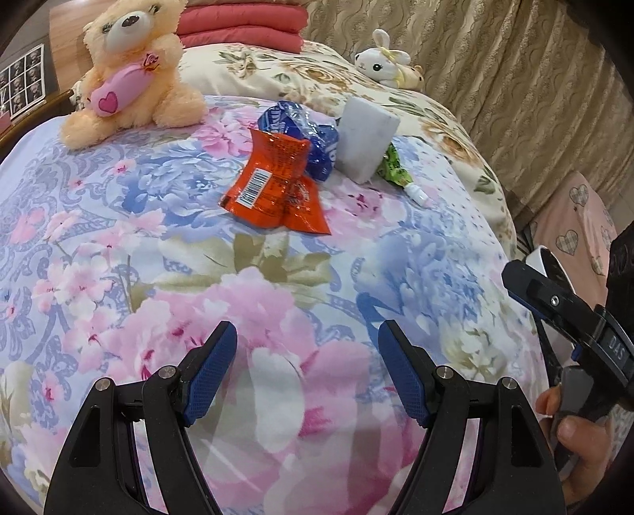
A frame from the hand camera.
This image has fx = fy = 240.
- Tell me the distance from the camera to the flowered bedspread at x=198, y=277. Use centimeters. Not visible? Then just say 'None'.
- 13.5 centimetres
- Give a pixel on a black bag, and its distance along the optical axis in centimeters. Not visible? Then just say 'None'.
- None
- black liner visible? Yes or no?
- no
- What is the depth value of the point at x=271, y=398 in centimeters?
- 10.6 centimetres
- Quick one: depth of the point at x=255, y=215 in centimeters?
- 16.1 centimetres
